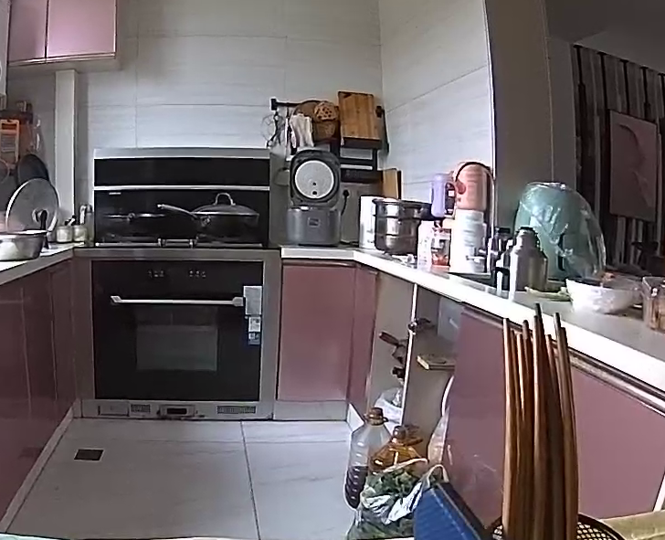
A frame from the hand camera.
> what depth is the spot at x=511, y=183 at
1935 mm
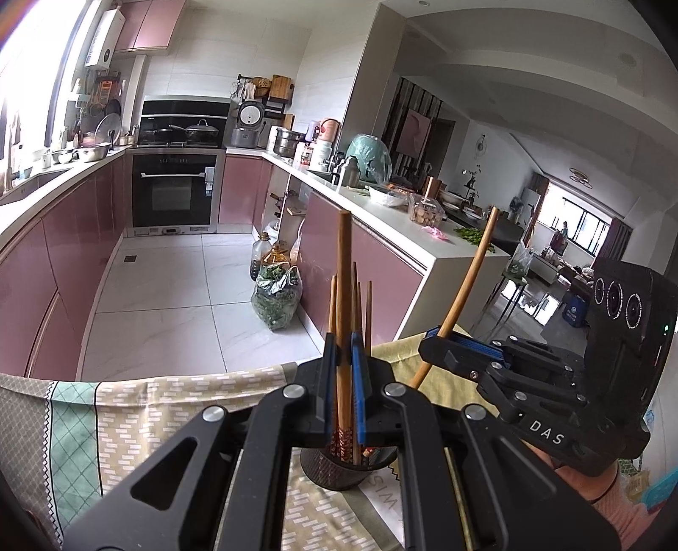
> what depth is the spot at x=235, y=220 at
2275 mm
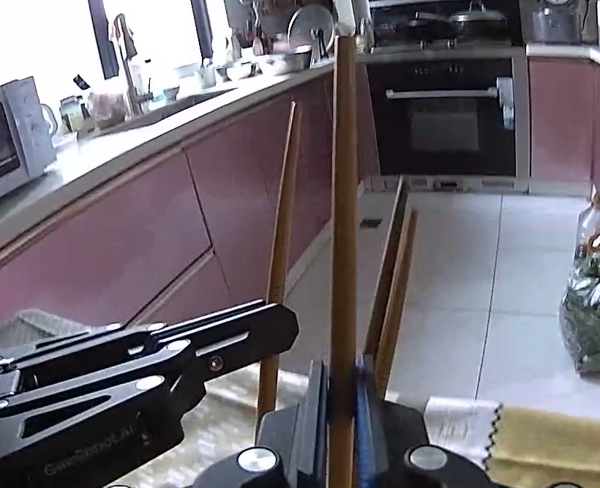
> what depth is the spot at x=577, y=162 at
2009 mm
